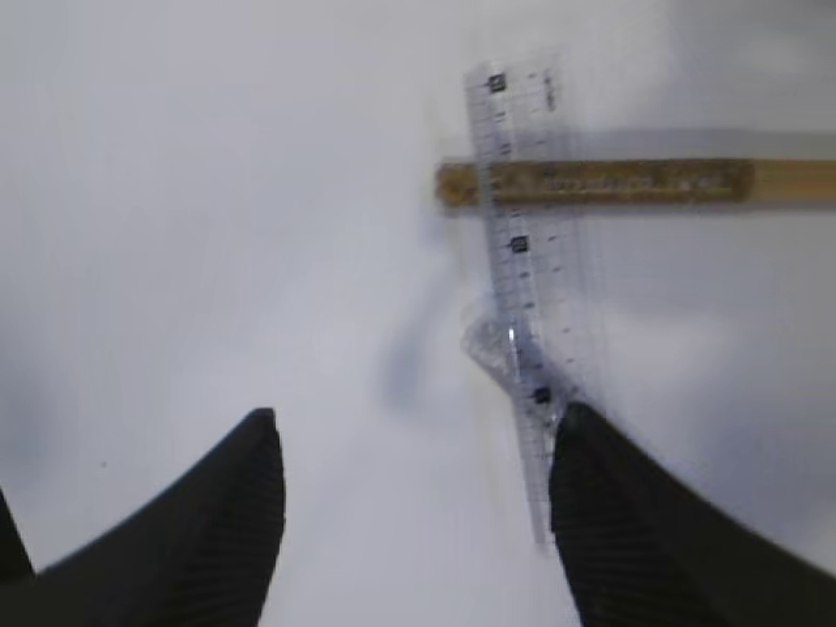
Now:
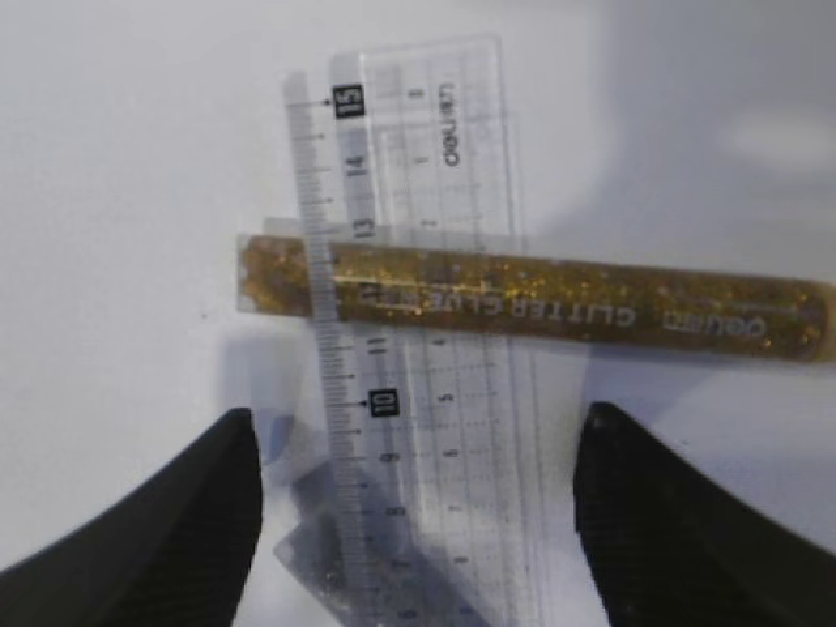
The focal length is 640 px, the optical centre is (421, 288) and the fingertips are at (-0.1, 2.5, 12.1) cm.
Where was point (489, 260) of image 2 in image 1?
[574, 162]
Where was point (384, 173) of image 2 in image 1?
[516, 118]
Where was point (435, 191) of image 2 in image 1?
[543, 125]
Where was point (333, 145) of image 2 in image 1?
[490, 107]
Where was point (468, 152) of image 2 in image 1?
[560, 103]
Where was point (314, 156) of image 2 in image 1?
[480, 113]
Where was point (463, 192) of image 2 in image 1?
[557, 124]
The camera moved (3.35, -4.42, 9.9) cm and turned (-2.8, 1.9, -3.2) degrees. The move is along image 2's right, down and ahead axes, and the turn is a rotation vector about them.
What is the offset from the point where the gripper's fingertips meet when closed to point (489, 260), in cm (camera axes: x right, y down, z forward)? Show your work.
In image 1: (574, 162)
Lens distortion: small
Without the rotation = (574, 162) rotated by (2.8, -1.9, 3.2) degrees = (561, 138)
Shift in y = 138 - 260 = -122 px
Pixels from centre = 138 - 288 = -150 px
Depth = (focal length * move down - pixels from centre * move ahead) / shift = (640 * (-4.42) - (-150) * 9.9) / (-122) = (-2828.8 - (-1485)) / (-122) = -1343.8 / (-122) = 11.0 cm
Right of the camera = (x - centre x) * depth / focal length = (489 - 421) * 11.0 / 640 = 1.2 cm
Down from the camera = (y - centre y) * depth / focal length = (260 - 288) * 11.0 / 640 = -0.5 cm
Offset = (right, down, depth) - fingertips = (1.2, -0.5, 11.0) - (-0.1, 2.5, 12.1) = (1.3, -3.0, -1.1) cm
Is that point where the fingertips would close? no
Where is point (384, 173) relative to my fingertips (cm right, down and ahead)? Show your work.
In image 1: (516, 118)
Lens distortion: small
Without the rotation = (516, 118) rotated by (2.8, -1.9, 3.2) degrees = (506, 90)
Shift in x = 506 - 384 = 122 px
Pixels from centre = 506 - 421 = 85 px
Depth = (focal length * move right - pixels from centre * move ahead) / shift = (640 * 3.35 - 85 * 9.9) / 122 = (2144 - 841.5) / 122 = 1302.5 / 122 = 10.7 cm
Right of the camera = (x - centre x) * depth / focal length = (384 - 421) * 10.7 / 640 = -0.6 cm
Down from the camera = (y - centre y) * depth / focal length = (173 - 288) * 10.7 / 640 = -1.9 cm
Offset = (right, down, depth) - fingertips = (-0.6, -1.9, 10.7) - (-0.1, 2.5, 12.1) = (-0.5, -4.4, -1.4) cm
Is that point where the fingertips would close? no
